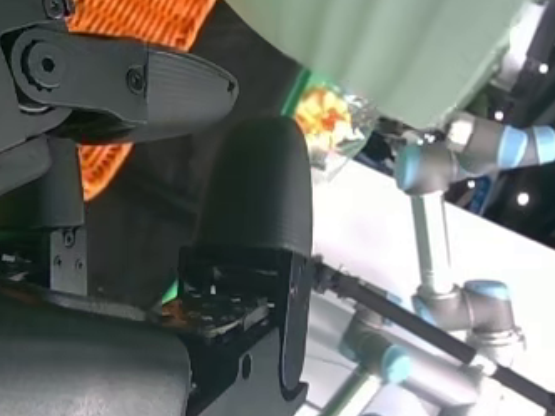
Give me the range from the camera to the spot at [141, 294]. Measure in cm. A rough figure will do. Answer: Approximately 93 cm.
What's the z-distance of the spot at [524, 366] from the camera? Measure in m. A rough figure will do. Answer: Approximately 1.93 m.
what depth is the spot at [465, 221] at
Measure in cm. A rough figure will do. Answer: Approximately 204 cm.
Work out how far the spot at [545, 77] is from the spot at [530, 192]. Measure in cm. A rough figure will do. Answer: Approximately 85 cm.
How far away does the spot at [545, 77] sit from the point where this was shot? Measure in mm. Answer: Approximately 4905 mm.
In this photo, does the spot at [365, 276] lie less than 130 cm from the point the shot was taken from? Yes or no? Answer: No.
